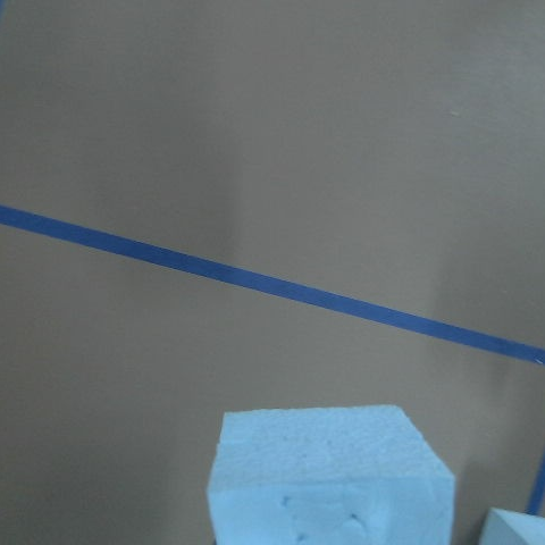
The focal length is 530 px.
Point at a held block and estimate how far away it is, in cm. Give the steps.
Pixel: (329, 477)
Opposite edges: (210, 475), (453, 475)
Size in the image = 453 - 210 = 243 px
Real size ≈ 4.5 cm
Distance from the camera = focal length × real size / size in the image = 530 × 4.5 / 243 = 9.8 cm
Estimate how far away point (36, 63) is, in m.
0.286
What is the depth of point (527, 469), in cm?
34.7
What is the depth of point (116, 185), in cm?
29.7
